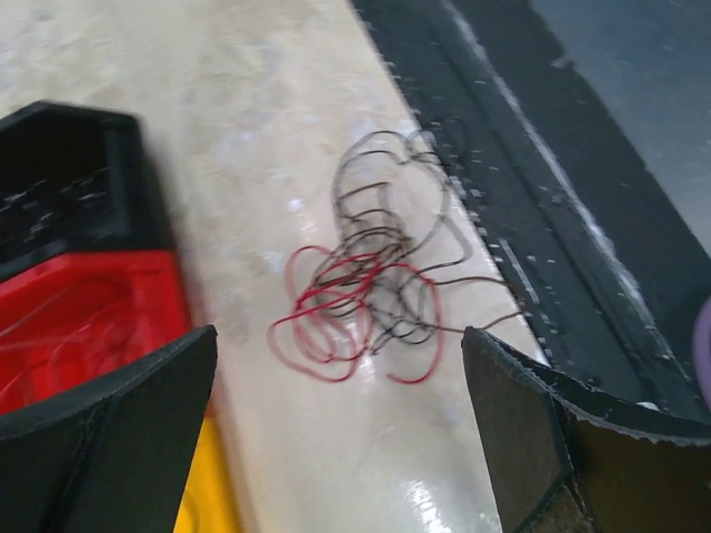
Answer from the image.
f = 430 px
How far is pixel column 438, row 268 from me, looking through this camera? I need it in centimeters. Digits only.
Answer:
29.5
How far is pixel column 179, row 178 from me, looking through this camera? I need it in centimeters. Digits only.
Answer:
35.7
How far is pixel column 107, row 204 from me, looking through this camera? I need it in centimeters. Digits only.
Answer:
35.9
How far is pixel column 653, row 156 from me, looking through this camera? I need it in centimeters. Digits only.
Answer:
27.1
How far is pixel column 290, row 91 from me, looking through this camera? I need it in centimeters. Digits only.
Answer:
35.0
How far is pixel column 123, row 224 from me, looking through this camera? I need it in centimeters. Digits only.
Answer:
30.1
